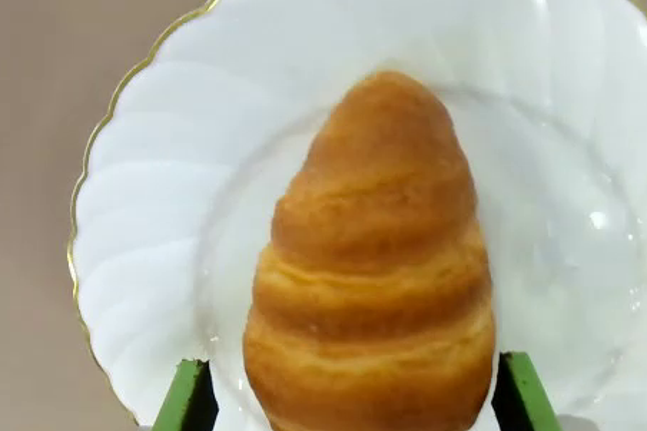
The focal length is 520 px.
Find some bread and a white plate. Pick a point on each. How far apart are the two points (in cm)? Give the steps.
Bread: pixel (370, 295), depth ≈ 11.3 cm
White plate: pixel (587, 133), depth ≈ 12.1 cm
Difference across the image ≈ 7.0 cm
Depth difference = 12.1 − 11.3 = 0.8 cm
Total distance = √(difference across the image² + depth difference²) = √(7.0² + 0.8²) = 7.0 cm
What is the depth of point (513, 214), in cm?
13.7
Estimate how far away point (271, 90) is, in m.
0.125
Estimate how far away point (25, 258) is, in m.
0.167
